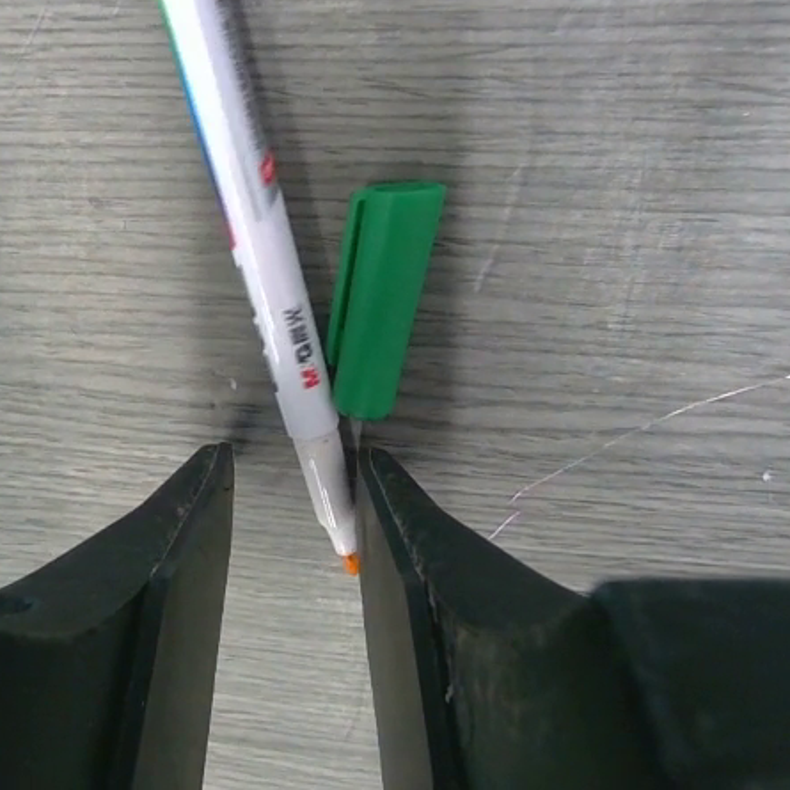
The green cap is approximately 1.4 cm in width.
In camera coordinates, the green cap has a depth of 11.6 cm.
